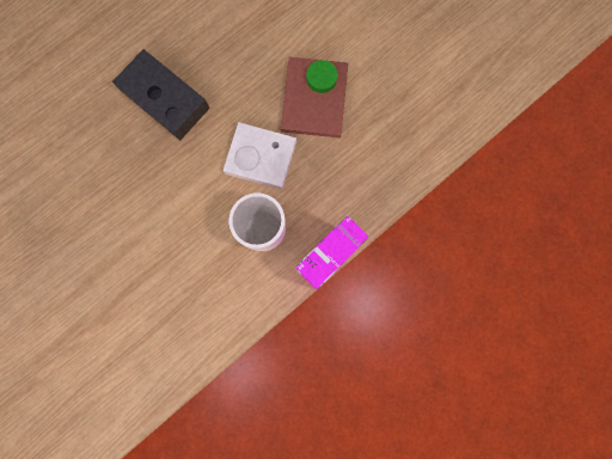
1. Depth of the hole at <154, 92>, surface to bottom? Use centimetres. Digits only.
1
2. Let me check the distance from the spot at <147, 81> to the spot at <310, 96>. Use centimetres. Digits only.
19
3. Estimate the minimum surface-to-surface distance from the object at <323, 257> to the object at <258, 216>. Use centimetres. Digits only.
3
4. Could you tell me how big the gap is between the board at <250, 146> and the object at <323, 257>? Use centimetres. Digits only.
8
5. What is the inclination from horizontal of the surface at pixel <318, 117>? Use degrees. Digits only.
0
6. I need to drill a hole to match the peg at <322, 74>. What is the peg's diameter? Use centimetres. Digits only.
4
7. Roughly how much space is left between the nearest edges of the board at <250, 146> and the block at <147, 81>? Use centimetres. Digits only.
4
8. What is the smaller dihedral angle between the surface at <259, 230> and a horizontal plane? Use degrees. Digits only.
0
